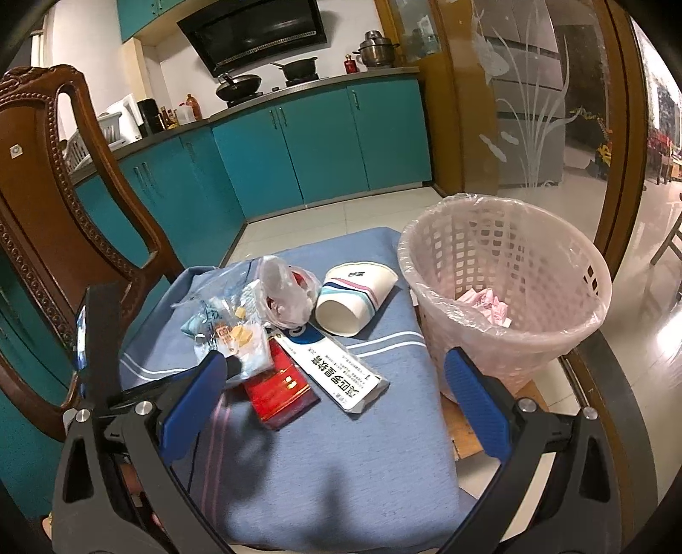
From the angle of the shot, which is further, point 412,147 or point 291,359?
point 412,147

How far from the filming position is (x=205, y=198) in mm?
1202

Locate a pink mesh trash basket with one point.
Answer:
(503,290)

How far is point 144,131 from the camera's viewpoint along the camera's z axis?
80.8cm

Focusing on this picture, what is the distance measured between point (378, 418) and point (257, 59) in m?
2.11

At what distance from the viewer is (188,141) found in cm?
104.3

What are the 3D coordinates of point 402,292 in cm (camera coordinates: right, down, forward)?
(7.9, 1.9, 31.2)

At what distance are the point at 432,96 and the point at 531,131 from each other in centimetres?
83.6

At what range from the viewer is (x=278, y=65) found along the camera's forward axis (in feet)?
4.06

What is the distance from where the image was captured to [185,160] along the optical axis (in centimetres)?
102.8

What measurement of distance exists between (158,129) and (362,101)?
116.2 cm

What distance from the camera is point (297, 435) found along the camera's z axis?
20.4 centimetres

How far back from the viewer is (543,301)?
12.21 inches

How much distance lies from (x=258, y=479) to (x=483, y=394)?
0.683ft

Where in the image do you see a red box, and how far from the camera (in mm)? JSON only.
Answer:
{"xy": [281, 392], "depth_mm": 222}

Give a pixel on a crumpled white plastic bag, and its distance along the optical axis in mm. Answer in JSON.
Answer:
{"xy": [286, 298], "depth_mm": 235}

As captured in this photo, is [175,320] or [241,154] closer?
[175,320]

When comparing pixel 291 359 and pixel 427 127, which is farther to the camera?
pixel 427 127

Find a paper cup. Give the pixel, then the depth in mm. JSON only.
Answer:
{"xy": [354, 298], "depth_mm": 261}

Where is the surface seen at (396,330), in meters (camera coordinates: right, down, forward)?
(0.062, 0.057, 0.268)

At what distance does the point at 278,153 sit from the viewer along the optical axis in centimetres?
141.0
